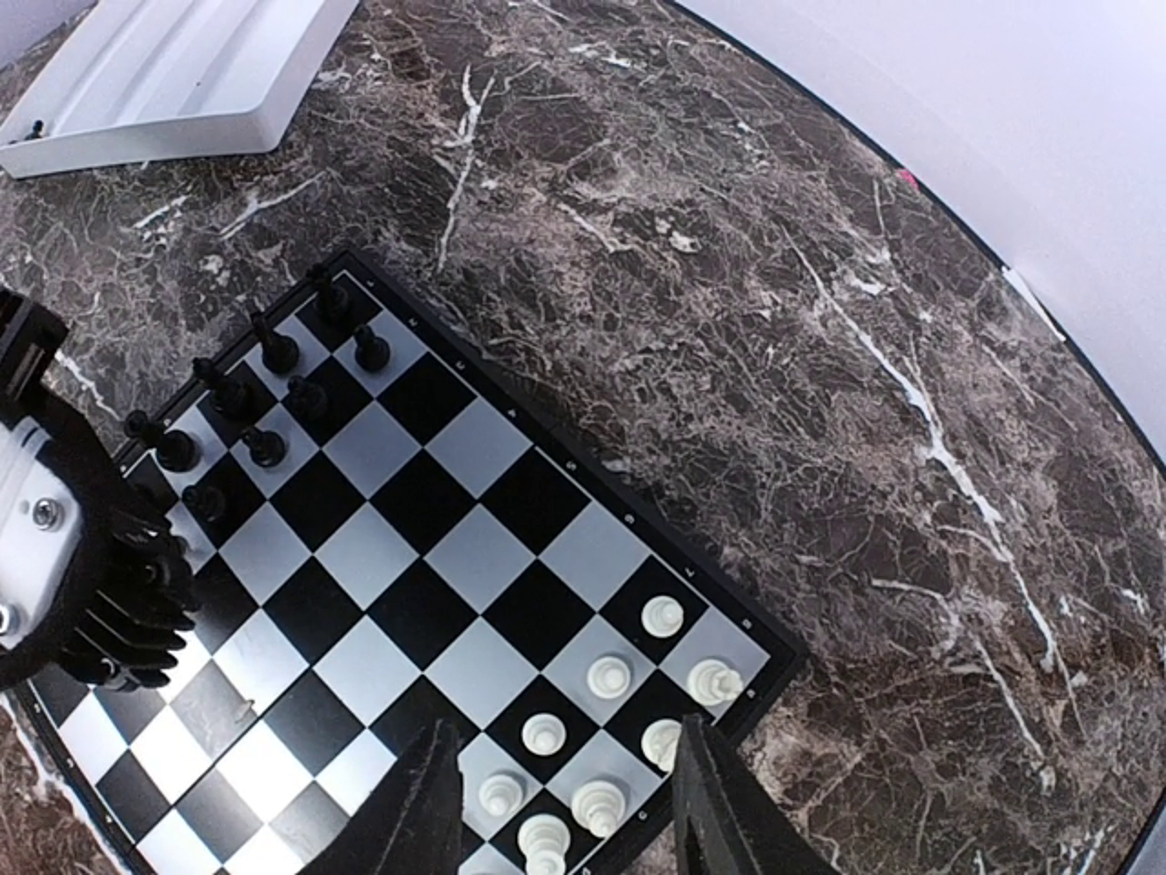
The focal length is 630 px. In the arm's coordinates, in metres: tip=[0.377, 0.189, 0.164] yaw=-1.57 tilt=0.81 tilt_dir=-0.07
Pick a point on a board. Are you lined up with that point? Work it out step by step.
Board: pixel (434, 560)
Spot straight below the gripper: (545, 706)
Offset right in the image ≈ -0.043 m
Offset up in the image ≈ 0.056 m
Image right, in the arm's axes = (cos(yaw), sin(yaw)) = (cos(-1.57), sin(-1.57)) = (0.001, -1.000)
Image up, in the arm's axes = (-sin(yaw), cos(yaw)) = (1.000, 0.001)
Move = offset right · image right + offset up · image up = -0.043 · (0.001, -1.000) + 0.056 · (1.000, 0.001) = (0.056, 0.043) m
New position = tip + move = (0.377, 0.189) + (0.056, 0.043) = (0.433, 0.232) m
Distance to move = √(0.056² + 0.043²) = 0.071 m
Lined up (within 0.02 m)? 0.071 ≥ 0.02, so no
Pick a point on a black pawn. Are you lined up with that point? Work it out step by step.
Black pawn: pixel (265, 445)
Spot straight below the gripper: (545, 706)
Offset right in the image ≈ -0.118 m
Offset up in the image ≈ 0.099 m
Image right, in the arm's axes = (cos(yaw), sin(yaw)) = (cos(-1.57), sin(-1.57)) = (0.001, -1.000)
Image up, in the arm's axes = (-sin(yaw), cos(yaw)) = (1.000, 0.001)
Move = offset right · image right + offset up · image up = -0.118 · (0.001, -1.000) + 0.099 · (1.000, 0.001) = (0.099, 0.118) m
New position = tip + move = (0.377, 0.189) + (0.099, 0.118) = (0.476, 0.307) m
Distance to move = √(0.099² + 0.118²) = 0.154 m
Lined up (within 0.02 m)? 0.154 ≥ 0.02, so no
